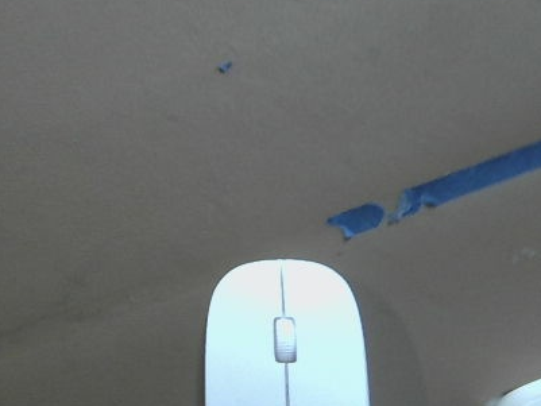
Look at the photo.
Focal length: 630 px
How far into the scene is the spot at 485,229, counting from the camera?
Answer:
25.0 centimetres
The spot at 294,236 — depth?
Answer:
24.6 centimetres
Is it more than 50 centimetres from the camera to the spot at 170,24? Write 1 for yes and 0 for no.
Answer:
0
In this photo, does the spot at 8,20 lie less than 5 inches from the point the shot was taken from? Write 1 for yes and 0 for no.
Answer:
0
